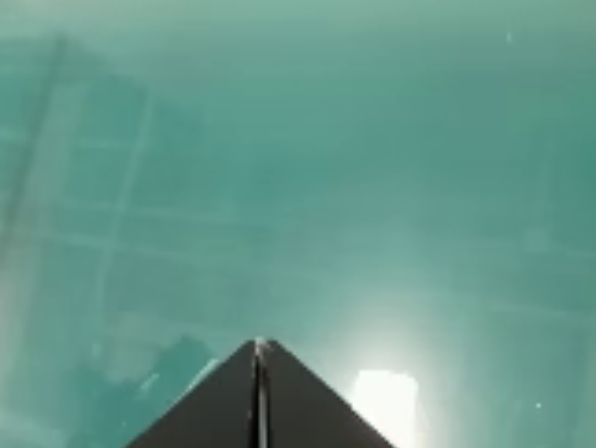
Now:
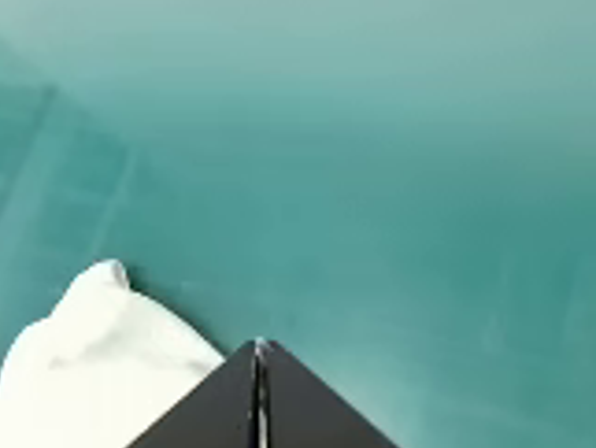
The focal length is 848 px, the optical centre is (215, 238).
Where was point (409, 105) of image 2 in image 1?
out of view
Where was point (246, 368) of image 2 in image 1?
on the gripper
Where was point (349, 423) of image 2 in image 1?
on the gripper
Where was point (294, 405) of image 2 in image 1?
on the gripper
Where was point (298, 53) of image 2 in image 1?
out of view
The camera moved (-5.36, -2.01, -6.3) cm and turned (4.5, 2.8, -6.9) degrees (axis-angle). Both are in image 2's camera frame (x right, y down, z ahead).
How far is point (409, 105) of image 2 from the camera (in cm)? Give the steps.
In image 1: out of view, so can't triangulate
Depth: about 57.8 cm
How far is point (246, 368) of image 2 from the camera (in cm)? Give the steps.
In image 1: it moves with the camera, so can't triangulate
Depth: about 15.1 cm
